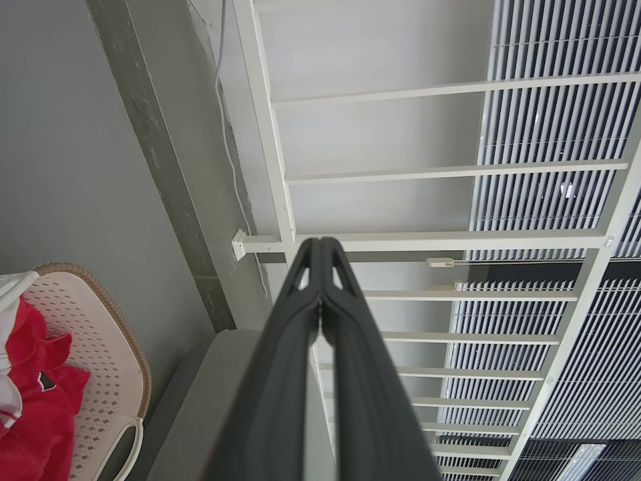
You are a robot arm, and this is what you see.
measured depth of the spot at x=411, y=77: 873 millimetres.
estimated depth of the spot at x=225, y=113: 918 millimetres.
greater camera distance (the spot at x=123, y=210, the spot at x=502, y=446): The spot at x=502, y=446.
